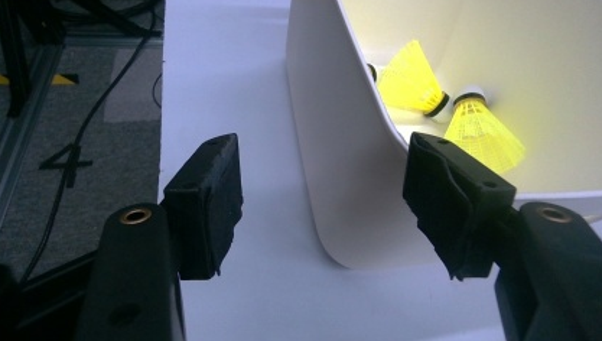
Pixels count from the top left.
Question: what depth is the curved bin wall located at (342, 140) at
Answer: 163 millimetres

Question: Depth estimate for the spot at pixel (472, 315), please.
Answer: 229 millimetres

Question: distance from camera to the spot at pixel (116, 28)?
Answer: 1209 millimetres

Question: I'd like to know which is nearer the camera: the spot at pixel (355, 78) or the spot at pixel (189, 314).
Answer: the spot at pixel (355, 78)

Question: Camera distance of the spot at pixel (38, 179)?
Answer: 888 millimetres

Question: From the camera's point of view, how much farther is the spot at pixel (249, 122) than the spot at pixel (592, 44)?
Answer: 85 millimetres

